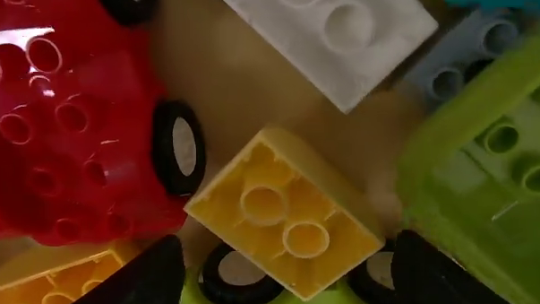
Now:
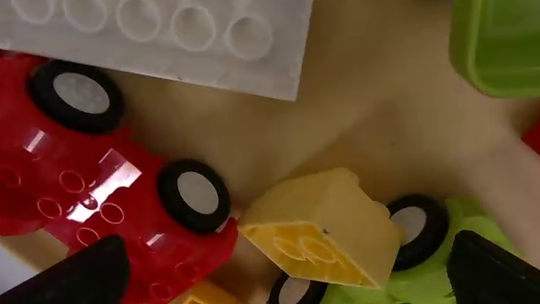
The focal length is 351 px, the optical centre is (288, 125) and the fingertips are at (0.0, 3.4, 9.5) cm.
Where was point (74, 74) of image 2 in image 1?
out of view
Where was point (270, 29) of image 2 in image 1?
[369, 35]
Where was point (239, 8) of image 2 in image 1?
out of view
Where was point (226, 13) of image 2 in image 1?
out of view
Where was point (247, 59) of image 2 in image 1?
[328, 47]
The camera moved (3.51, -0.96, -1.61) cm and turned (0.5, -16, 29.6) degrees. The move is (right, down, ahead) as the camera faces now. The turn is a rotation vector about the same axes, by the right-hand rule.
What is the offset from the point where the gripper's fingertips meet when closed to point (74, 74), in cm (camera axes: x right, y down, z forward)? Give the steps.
Match in image 1: out of view, so can't triangulate
Depth by eye ~ 11.2 cm
Right of the camera = (x - centre x) * depth / focal length = (74 - 288) * 11.2 / 351 = -6.8 cm
Down from the camera = (y - centre y) * depth / focal length = (74 - 125) * 11.2 / 351 = -1.6 cm
Offset = (right, down, depth) - fingertips = (-6.8, -1.6, 11.2) - (0.0, 3.4, 9.5) = (-6.8, -5.0, 1.7) cm
Between the fingers? no
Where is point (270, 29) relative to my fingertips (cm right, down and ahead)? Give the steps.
Match in image 1: (369, 35)
Lens distortion: small
Corrected for the turn = (369, 35) rotated by (-0.5, 16, -29.6) degrees = (415, -26)
Parallax in x = 415 - 270 = 145 px
Pixels from centre = 415 - 288 = 127 px
Depth = (focal length * move right - pixels from centre * move ahead) / parallax = (351 * 3.51 - 127 * (-1.61)) / 145 = (1232.01 - (-204.47)) / 145 = 1436.48 / 145 = 9.9 cm
Right of the camera = (x - centre x) * depth / focal length = (270 - 288) * 9.9 / 351 = -0.5 cm
Down from the camera = (y - centre y) * depth / focal length = (29 - 125) * 9.9 / 351 = -2.7 cm
Offset = (right, down, depth) - fingertips = (-0.5, -2.7, 9.9) - (0.0, 3.4, 9.5) = (-0.5, -6.1, 0.4) cm
Between the fingers? no
